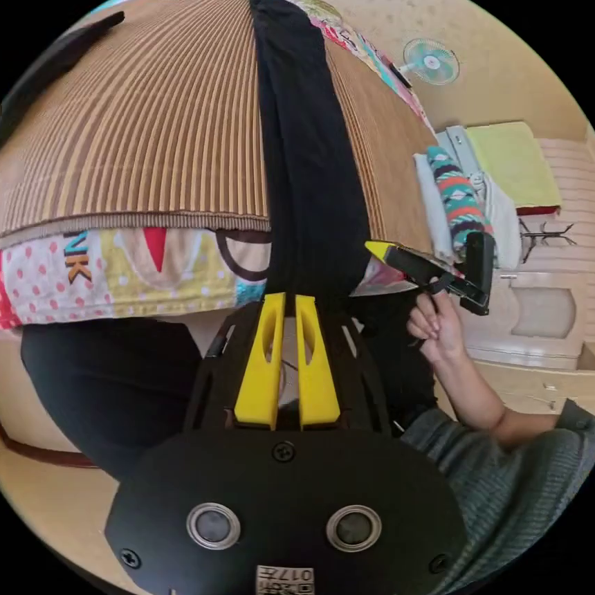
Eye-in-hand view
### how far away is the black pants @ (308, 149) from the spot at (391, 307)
534 mm.

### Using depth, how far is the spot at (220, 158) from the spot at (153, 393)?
258 mm.

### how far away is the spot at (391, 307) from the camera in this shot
603 mm.

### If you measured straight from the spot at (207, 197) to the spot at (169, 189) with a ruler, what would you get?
40 mm.

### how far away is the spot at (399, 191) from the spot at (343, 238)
322 mm.

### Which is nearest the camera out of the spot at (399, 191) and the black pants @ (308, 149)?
The black pants @ (308, 149).

